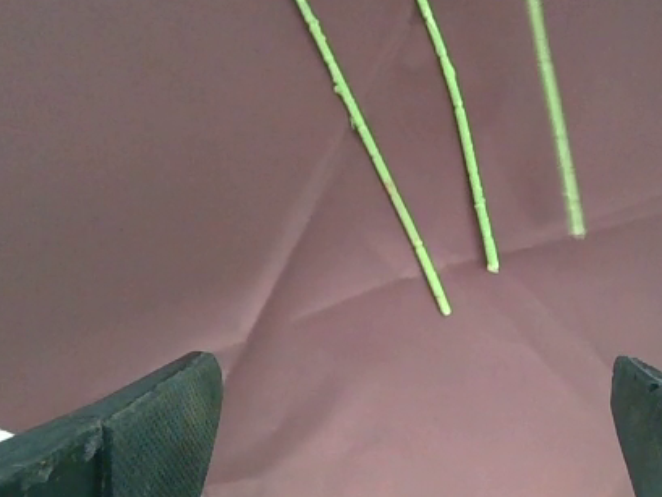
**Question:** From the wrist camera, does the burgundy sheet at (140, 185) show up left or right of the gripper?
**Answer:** From what I can see, left.

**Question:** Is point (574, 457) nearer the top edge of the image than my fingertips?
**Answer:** No.

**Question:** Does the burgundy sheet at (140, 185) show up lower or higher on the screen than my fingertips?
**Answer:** The burgundy sheet at (140, 185) is higher in the camera image.

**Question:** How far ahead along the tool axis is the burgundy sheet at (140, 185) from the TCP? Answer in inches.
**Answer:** That'd be 5.9 in.

